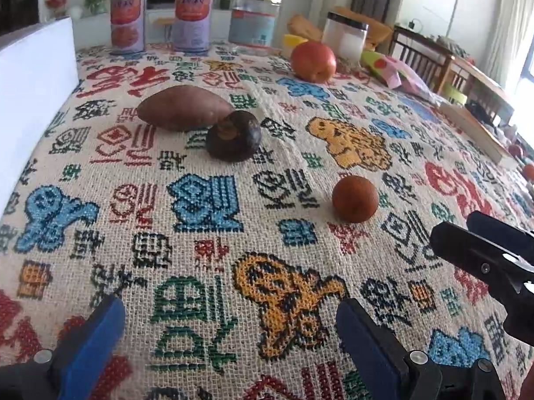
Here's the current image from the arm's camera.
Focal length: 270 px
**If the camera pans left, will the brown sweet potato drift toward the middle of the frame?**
Yes

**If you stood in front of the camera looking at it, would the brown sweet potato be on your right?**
Yes

